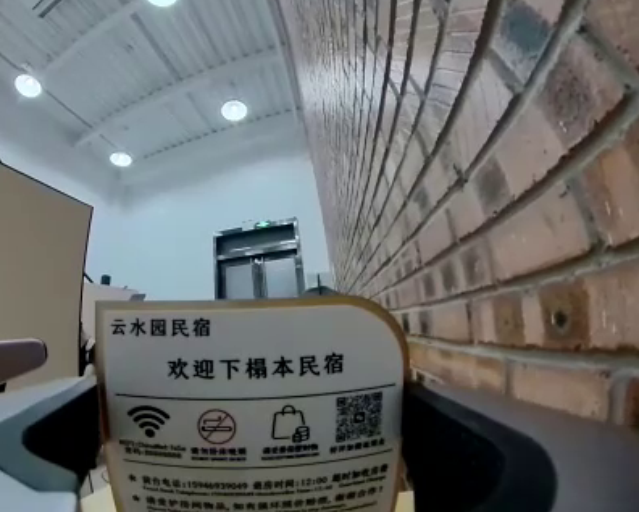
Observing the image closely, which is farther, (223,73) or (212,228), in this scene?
(212,228)

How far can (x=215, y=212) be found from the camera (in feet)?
17.32

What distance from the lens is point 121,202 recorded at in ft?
17.53

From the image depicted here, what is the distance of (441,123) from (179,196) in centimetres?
646.0

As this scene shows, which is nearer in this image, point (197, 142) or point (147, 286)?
point (147, 286)

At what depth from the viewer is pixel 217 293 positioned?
15.809ft

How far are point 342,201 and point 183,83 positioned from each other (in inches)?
192.57

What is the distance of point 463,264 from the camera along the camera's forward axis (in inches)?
11.44

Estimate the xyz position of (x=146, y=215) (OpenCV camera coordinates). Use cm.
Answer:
(-454.2, -114.7, 533.0)

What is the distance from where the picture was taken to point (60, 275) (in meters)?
0.77

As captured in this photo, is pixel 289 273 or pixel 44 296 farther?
pixel 289 273

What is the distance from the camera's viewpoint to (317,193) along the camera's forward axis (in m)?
5.30

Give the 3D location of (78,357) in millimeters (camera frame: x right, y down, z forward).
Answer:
(-1202, 537, 787)

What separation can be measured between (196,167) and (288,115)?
9.020 ft

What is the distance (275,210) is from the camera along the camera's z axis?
523.9 centimetres

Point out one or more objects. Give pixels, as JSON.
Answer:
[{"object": "card stand", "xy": [252, 444]}]

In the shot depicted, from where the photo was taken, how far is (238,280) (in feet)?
16.27

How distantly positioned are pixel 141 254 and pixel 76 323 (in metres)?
5.38
